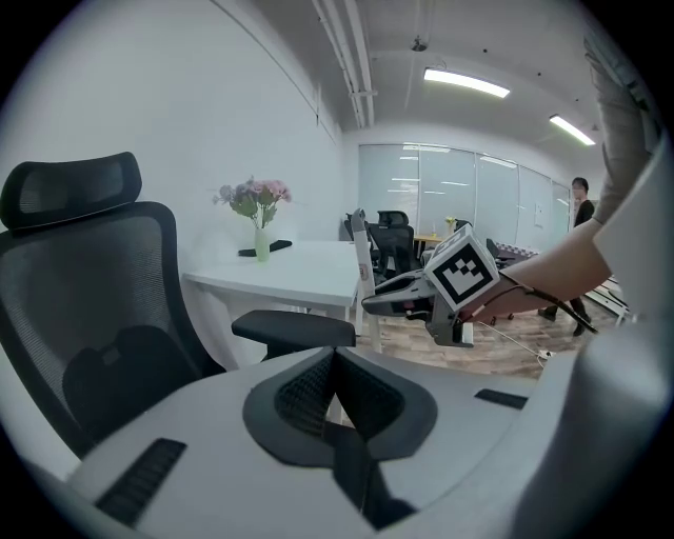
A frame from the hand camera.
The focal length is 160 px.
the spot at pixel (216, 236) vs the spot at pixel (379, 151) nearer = the spot at pixel (216, 236)
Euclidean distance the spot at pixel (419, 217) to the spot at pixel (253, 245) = 271.2 cm
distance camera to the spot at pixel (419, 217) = 252.8 cm
